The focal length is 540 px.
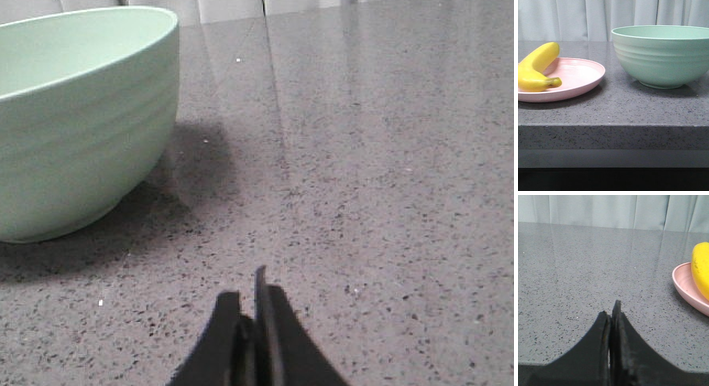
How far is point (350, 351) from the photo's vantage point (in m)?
0.20

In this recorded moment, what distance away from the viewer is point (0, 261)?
0.962 ft

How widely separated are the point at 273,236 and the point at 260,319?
17.7 centimetres

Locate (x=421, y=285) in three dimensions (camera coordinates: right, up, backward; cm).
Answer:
(6.8, -3.9, -22.9)

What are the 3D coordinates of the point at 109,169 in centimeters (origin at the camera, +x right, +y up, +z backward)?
(-7.2, 1.2, -26.2)

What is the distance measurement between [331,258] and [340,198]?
0.176 feet

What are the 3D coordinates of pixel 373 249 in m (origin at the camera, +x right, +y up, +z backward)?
(0.054, -0.026, -0.254)

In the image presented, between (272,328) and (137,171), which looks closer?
(272,328)

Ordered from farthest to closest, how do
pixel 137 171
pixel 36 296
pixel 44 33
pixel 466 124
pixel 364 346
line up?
pixel 44 33, pixel 466 124, pixel 137 171, pixel 36 296, pixel 364 346

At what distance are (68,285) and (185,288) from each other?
0.06 m

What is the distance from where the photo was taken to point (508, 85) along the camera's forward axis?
39.8 centimetres

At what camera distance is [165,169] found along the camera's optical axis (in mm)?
362

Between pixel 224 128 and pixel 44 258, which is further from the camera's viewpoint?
pixel 224 128

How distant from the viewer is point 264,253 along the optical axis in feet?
0.87

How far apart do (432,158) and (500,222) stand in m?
0.07

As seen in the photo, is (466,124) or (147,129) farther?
(466,124)

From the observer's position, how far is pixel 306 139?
371 mm

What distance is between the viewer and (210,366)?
0.273 ft

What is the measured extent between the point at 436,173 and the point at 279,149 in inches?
4.11

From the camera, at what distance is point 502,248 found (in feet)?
0.79

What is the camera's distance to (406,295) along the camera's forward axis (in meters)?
0.23

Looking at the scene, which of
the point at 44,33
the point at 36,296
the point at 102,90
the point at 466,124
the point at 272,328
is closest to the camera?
the point at 272,328

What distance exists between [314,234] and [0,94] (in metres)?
0.25
